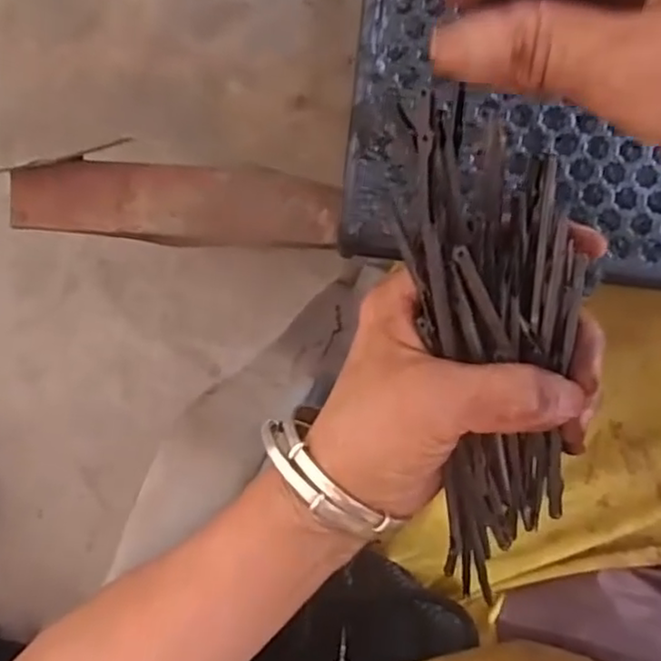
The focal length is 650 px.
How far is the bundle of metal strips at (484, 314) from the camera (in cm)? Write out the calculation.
Edge pixels: (420, 114), (491, 604)
Physical span ≈ 16.8 cm
Span in the image = √((491 - 420)² + (604 - 114)²) = 495 px
Distance from the camera = focal length × physical span / span in the image = 650 × 16.8 / 495 = 22.1 cm
